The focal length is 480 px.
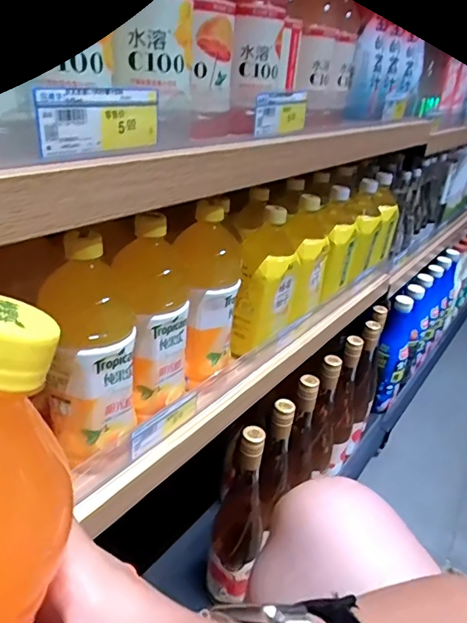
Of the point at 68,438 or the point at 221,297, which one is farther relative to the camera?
the point at 221,297

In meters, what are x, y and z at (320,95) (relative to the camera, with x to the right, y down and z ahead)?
(0.100, -0.248, 0.552)

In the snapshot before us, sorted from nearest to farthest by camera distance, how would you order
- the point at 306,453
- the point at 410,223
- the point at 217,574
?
the point at 217,574 < the point at 306,453 < the point at 410,223

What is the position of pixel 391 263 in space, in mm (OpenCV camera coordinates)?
(340, -103, 1038)

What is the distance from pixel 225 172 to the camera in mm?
424

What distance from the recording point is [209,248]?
0.521 meters

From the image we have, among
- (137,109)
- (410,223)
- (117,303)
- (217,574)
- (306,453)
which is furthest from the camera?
(410,223)

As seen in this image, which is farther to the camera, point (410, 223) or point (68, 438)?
point (410, 223)

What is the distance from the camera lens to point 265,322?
2.065 ft

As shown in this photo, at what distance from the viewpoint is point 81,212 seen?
1.005 feet

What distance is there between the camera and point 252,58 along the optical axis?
1.426ft

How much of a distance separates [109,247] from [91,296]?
0.147ft

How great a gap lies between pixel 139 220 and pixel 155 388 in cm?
17.4

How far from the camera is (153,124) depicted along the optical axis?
34.9cm

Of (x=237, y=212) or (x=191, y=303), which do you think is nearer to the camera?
(x=191, y=303)

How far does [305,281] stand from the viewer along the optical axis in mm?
694

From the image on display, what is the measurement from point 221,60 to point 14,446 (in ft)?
1.212

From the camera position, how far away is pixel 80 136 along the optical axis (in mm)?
303

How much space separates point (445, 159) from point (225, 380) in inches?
33.38

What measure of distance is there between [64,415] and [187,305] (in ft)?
0.524

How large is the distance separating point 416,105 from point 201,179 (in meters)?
0.597

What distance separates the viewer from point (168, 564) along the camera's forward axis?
81.9cm

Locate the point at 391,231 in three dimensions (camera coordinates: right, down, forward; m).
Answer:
(0.303, -0.154, 0.924)
